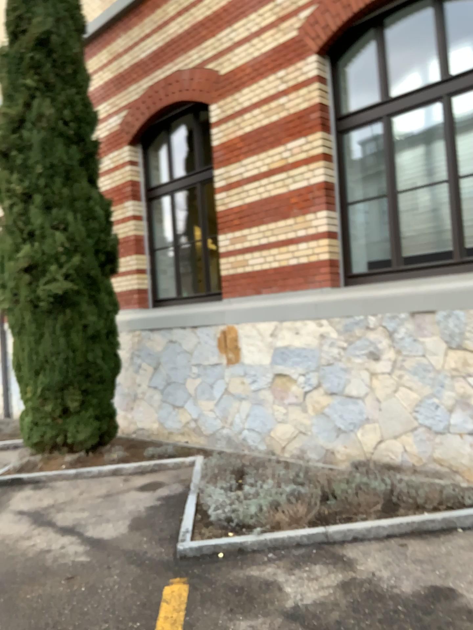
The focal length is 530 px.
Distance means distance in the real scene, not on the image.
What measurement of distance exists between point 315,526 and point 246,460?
1147mm

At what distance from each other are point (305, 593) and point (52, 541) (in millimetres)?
2082

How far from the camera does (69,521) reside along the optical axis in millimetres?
4395

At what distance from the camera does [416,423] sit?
456 centimetres

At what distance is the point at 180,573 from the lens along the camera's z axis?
129 inches

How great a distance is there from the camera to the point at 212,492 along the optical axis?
4137mm

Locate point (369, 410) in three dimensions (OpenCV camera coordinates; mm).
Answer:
(1229, 944, 4867)

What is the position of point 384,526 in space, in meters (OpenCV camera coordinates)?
(1.00, 1.47, 3.56)

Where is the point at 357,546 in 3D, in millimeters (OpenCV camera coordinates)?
(783, 1533, 3414)

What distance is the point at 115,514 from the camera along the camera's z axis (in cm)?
445

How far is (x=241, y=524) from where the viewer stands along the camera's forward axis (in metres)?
3.69

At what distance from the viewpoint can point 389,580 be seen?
9.69 feet

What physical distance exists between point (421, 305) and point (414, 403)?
85 centimetres

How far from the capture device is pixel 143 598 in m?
3.03

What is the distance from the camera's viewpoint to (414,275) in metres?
4.99
